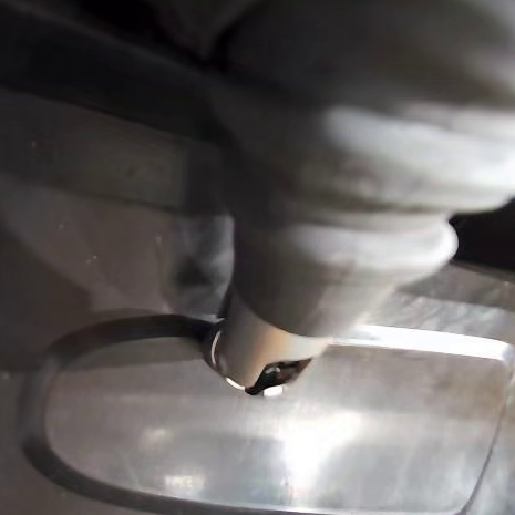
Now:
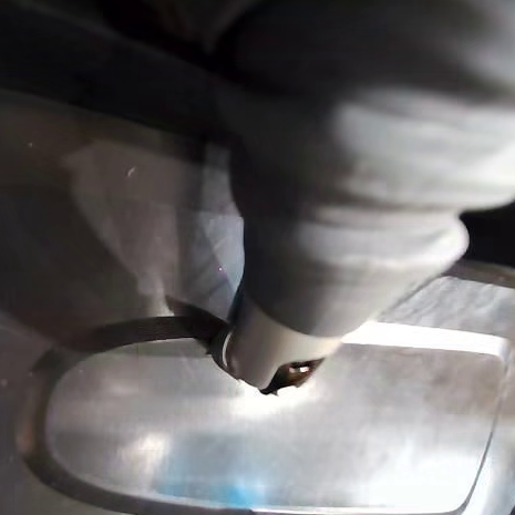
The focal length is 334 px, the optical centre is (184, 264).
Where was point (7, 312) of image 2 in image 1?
moved
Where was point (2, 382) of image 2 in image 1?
moved
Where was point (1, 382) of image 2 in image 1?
moved
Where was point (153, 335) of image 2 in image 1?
moved
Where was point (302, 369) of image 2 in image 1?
on the gripper
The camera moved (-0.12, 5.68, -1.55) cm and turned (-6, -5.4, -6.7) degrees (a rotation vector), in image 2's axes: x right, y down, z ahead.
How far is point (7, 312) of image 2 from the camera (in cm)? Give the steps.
In image 1: it moved, so can't triangulate
Depth ≈ 11.5 cm
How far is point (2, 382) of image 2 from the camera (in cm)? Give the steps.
In image 1: it moved, so can't triangulate
Depth ≈ 12.1 cm
